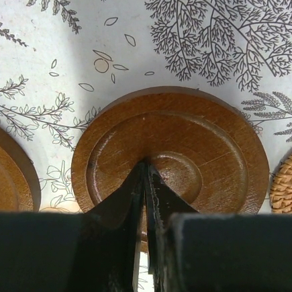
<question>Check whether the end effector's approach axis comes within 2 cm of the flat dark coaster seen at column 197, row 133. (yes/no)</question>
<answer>no</answer>
